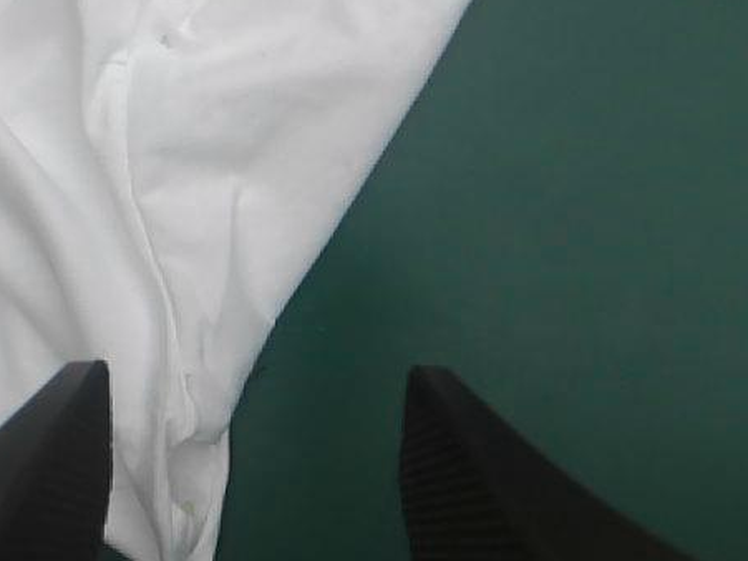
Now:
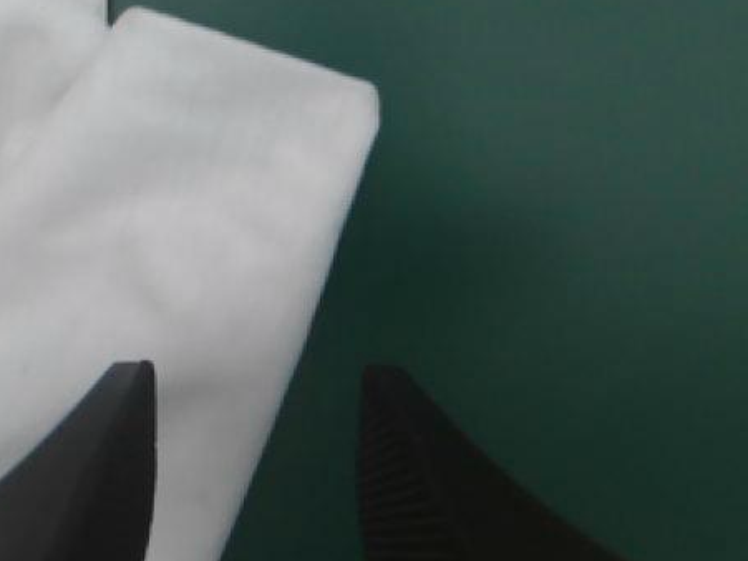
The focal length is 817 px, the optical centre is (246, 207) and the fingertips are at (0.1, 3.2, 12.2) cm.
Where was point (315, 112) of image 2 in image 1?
out of view
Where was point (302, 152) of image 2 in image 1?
out of view
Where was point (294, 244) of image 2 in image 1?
[437, 10]
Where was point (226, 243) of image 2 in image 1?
[397, 3]
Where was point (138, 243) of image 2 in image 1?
out of view
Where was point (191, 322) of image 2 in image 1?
[368, 45]
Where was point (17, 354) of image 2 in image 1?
[258, 50]
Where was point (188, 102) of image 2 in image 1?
out of view
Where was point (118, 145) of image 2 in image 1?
out of view
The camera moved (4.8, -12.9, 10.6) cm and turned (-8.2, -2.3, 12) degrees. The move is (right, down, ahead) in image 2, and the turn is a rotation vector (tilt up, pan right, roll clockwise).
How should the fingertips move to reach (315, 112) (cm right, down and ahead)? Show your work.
In image 1: out of view, so can't triangulate
Depth by eye ≈ 16.1 cm
Right of the camera = (x - centre x) × depth / focal length = (315 - 246) × 16.1 / 817 = 1.4 cm
Down from the camera = (y - centre y) × depth / focal length = (112 - 207) × 16.1 / 817 = -1.9 cm
From the fingertips = (right, down, depth) - fingertips = (1.4, -1.9, 16.1) - (0.1, 3.2, 12.2) = (1.3, -5.1, 3.9) cm
If I closed now, would that point be between the fingertips? no
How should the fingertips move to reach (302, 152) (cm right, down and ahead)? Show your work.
In image 1: out of view, so can't triangulate
Depth by eye ≈ 16.3 cm
Right of the camera = (x - centre x) × depth / focal length = (302 - 246) × 16.3 / 817 = 1.1 cm
Down from the camera = (y - centre y) × depth / focal length = (152 - 207) × 16.3 / 817 = -1.1 cm
From the fingertips = (right, down, depth) - fingertips = (1.1, -1.1, 16.3) - (0.1, 3.2, 12.2) = (1.0, -4.3, 4.1) cm
If I closed now, would that point be between the fingertips? no
